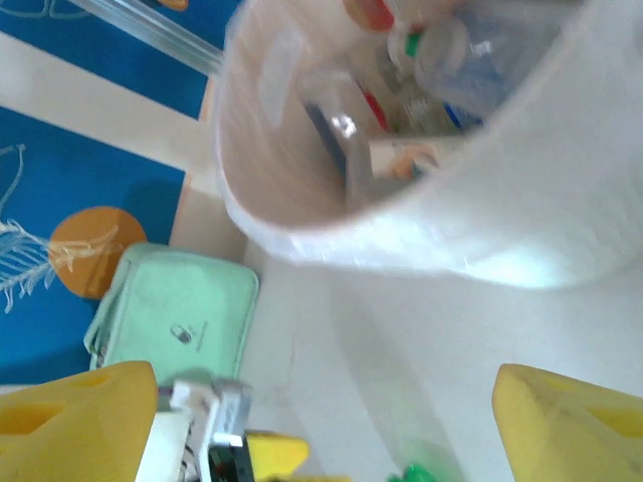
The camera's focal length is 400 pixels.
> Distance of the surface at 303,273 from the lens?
64.3cm
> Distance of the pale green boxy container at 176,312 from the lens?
62.2cm
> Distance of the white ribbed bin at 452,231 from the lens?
16.0cm
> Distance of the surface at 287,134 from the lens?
32.3cm
